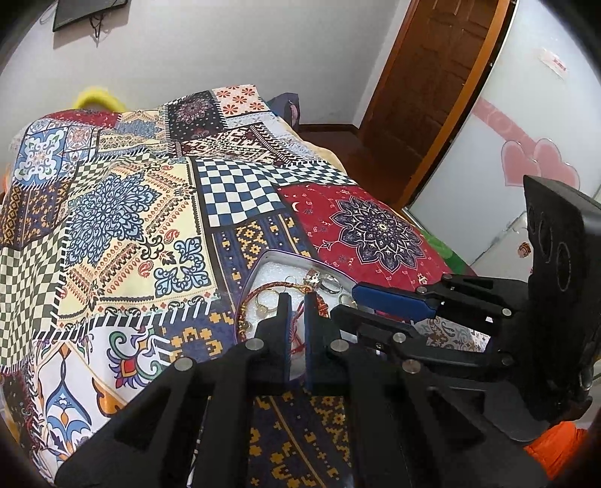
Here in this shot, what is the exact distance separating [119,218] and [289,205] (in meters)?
0.182

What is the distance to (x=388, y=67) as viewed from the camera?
1394 mm

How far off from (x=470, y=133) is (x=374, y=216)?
3.121ft

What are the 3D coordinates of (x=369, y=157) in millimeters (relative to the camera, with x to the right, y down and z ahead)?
(571, -714, 1784)

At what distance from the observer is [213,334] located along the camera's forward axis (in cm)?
15.6

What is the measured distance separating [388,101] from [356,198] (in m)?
1.795

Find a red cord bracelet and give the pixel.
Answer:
(276, 284)

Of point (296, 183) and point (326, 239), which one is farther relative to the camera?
point (296, 183)

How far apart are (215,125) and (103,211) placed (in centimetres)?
38.1

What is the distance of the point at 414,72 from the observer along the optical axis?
1243mm

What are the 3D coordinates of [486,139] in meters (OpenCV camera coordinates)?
(0.816, -0.454, 0.691)

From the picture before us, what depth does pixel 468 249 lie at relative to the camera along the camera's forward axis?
0.923 metres

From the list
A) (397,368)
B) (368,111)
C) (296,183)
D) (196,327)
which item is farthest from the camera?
(368,111)

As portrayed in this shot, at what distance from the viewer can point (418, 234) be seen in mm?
272

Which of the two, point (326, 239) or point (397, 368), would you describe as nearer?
point (397, 368)

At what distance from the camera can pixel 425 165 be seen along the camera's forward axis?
38.39 inches

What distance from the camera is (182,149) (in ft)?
1.305

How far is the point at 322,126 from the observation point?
1.801 meters
